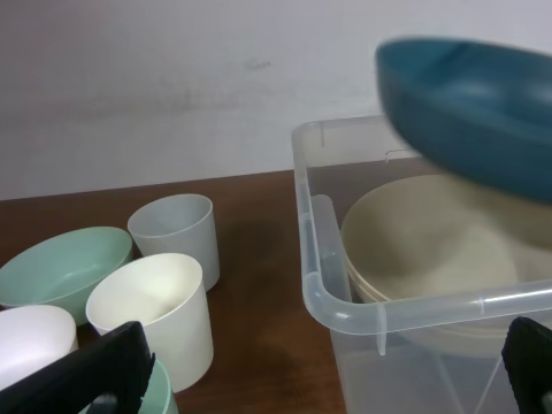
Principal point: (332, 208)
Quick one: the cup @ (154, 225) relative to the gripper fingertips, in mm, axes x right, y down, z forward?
-170, -16, 264
